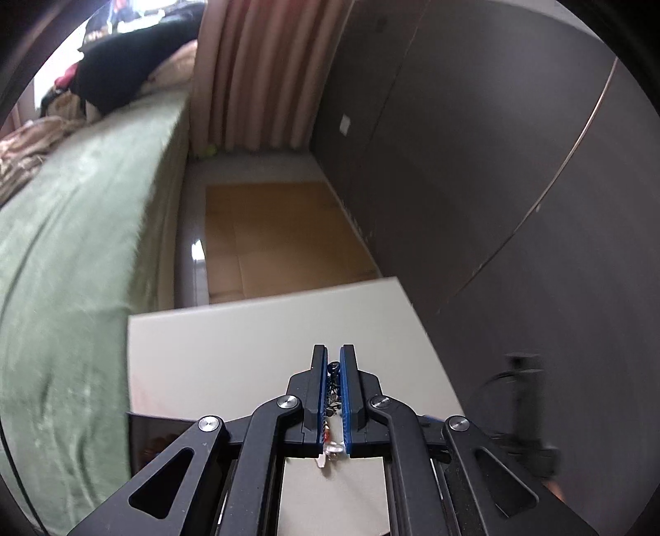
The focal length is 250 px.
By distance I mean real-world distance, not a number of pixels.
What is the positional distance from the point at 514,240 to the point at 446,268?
25.5cm

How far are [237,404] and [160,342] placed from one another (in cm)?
13.0

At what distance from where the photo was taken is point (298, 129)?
1374mm

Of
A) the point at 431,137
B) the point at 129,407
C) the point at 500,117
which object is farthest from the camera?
the point at 431,137

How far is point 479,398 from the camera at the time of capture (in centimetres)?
63.8

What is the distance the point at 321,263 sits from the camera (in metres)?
1.015

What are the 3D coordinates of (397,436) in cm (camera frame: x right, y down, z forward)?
(1.8, 4.2, 6.1)

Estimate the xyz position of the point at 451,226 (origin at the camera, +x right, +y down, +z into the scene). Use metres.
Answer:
(0.362, -0.184, 0.697)

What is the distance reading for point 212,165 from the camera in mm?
1243

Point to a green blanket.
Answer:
(74, 256)

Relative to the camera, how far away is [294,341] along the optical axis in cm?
33.0

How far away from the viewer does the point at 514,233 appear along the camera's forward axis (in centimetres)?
50.7

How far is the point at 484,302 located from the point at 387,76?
0.948 m

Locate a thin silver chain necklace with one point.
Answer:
[332,402]

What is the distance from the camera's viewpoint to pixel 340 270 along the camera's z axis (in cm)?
101.5

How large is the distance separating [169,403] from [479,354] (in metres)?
0.754

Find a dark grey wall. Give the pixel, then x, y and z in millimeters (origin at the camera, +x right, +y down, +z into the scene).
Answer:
(495, 165), at (429, -318, 509)

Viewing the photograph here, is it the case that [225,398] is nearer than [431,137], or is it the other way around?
[225,398]

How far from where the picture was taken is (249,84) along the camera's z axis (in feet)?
3.316

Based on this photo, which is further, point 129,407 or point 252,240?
point 252,240
